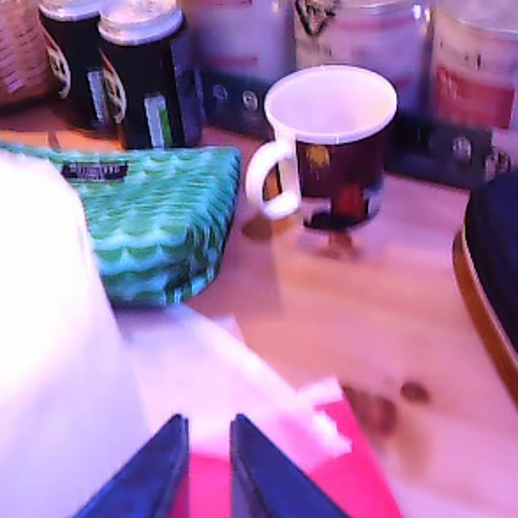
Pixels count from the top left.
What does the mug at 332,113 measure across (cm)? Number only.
7.0
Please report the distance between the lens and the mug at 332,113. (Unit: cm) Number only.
49.5
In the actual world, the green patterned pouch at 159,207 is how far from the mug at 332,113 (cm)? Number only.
12.2
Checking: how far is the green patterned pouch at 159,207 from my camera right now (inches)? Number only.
19.4
